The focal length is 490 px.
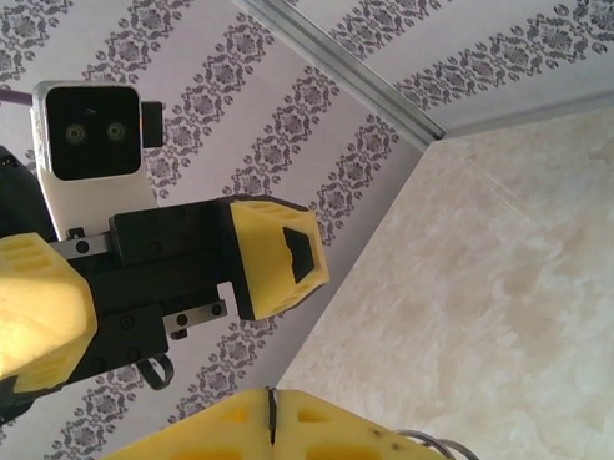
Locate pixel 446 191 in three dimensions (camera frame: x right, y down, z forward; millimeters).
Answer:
(188, -53, 683)

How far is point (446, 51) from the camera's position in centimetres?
64.4

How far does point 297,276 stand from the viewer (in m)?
0.205

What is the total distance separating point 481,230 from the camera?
22.14 inches

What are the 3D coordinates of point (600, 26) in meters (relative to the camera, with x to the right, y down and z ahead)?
(0.274, -0.190, 0.476)

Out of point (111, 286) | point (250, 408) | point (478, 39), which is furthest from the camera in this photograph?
point (478, 39)

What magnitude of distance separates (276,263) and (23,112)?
64.6cm

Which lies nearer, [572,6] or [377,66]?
[572,6]

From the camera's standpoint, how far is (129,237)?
0.221 meters

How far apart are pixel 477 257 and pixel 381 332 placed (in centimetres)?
15.1

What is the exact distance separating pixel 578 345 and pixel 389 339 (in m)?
0.239

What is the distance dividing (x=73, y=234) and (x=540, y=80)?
56.0 centimetres

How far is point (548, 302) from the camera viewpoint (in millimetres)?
423

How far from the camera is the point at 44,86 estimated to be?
204 millimetres

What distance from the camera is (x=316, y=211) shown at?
2.717 ft

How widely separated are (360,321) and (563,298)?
0.990 ft

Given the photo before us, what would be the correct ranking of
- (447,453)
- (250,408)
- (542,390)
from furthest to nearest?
(447,453), (542,390), (250,408)

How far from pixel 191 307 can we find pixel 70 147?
0.316 feet

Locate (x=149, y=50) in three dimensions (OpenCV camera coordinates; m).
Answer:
(-0.241, -0.274, 0.731)

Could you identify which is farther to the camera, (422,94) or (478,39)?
(422,94)

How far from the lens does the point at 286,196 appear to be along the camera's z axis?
811 millimetres

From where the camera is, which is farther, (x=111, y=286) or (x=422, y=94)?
(x=422, y=94)

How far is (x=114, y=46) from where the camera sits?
71.6 cm
